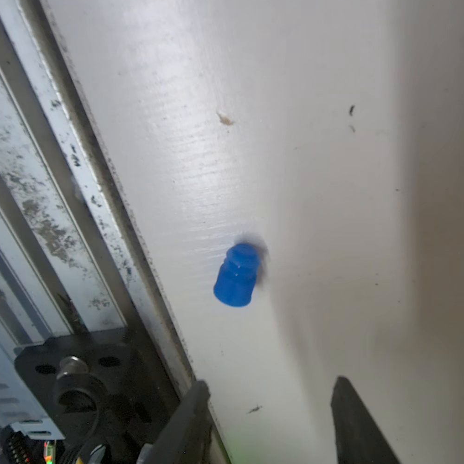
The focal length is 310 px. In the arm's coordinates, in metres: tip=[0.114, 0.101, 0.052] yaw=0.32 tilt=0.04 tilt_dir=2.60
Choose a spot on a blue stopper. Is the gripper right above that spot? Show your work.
Blue stopper: at (235, 280)
Where the gripper would land: (268, 291)
Offset right in the picture ≈ -0.013 m
Offset up in the picture ≈ 0.016 m
Picture right, in the arm's axes = (cos(yaw), sin(yaw)) = (cos(0.32), sin(0.32)) = (0.949, 0.315)
Picture up, in the arm's axes = (-sin(yaw), cos(yaw)) = (-0.315, 0.949)
Move = offset right * picture right + offset up * picture up = -0.013 * (0.949, 0.315) + 0.016 * (-0.315, 0.949) = (-0.017, 0.011) m
Goal = tip + move = (0.114, 0.101) + (-0.017, 0.011) = (0.097, 0.112) m
Distance to move = sqrt((-0.017)^2 + 0.011^2) = 0.02025 m
Lined up (within 0.02 m)? 0.02025 >= 0.02, so no
